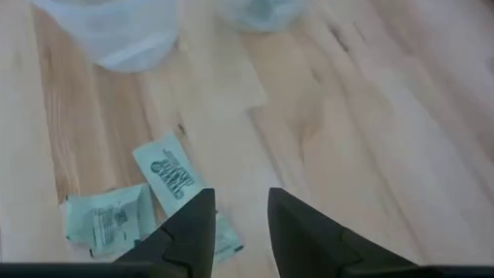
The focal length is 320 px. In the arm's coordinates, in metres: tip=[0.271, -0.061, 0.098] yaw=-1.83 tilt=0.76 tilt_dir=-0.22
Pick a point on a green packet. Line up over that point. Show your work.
Green packet: at (110, 217)
Where the gripper would land: (234, 239)
Offset right in the image ≈ -0.084 m
Offset up in the image ≈ 0.013 m
Image right, in the arm's axes = (cos(yaw), sin(yaw)) = (cos(-1.83), sin(-1.83)) = (-0.256, -0.967)
Image up, in the arm's axes = (-sin(yaw), cos(yaw)) = (0.967, -0.256)
Move = offset right * image right + offset up * image up = -0.084 * (-0.256, -0.967) + 0.013 * (0.967, -0.256) = (0.034, 0.078) m
Target = tip + move = (0.271, -0.061) + (0.034, 0.078) = (0.305, 0.017) m
Distance to move = sqrt(0.034^2 + 0.078^2) = 0.085 m
Already lined up (within 0.02 m)? 0.085 >= 0.02, so no
